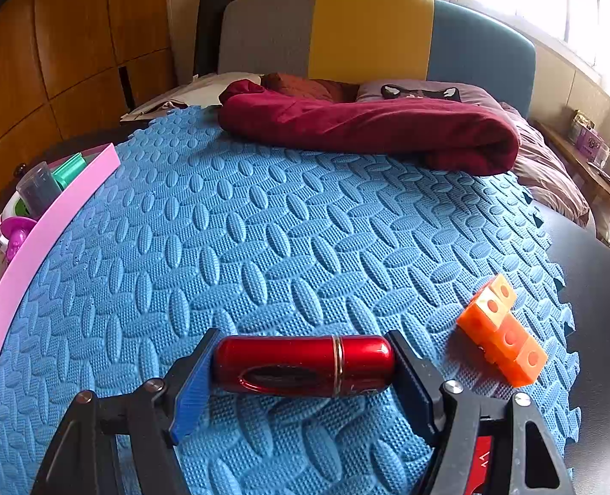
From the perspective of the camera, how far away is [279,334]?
0.407 feet

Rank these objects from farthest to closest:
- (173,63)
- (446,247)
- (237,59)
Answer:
(173,63)
(237,59)
(446,247)

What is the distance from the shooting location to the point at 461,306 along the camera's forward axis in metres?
0.135

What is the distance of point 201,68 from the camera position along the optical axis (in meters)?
0.870

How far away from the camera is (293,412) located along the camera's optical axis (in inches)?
3.85

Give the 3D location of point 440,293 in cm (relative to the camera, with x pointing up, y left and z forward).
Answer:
(-2.7, -8.1, 14.1)

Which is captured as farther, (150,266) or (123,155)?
(123,155)

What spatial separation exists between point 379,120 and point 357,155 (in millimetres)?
44

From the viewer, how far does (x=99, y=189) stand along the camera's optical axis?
0.218 metres

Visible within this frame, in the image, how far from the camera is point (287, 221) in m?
0.178

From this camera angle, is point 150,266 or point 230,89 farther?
point 230,89

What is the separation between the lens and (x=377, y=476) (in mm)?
76

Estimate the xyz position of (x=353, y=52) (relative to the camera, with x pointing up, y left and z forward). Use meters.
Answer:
(0.615, -0.151, 0.646)

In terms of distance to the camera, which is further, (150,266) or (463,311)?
(150,266)

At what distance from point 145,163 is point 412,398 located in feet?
1.031

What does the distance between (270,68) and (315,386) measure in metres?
0.964

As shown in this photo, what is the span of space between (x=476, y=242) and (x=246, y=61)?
3.156 ft

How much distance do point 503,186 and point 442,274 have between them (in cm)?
19.1

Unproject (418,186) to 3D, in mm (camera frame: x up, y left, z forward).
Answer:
(55, -101, 214)

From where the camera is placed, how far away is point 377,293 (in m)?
0.141

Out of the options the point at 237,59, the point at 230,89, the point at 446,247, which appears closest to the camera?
the point at 446,247

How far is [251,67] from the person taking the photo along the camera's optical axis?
2.535 feet
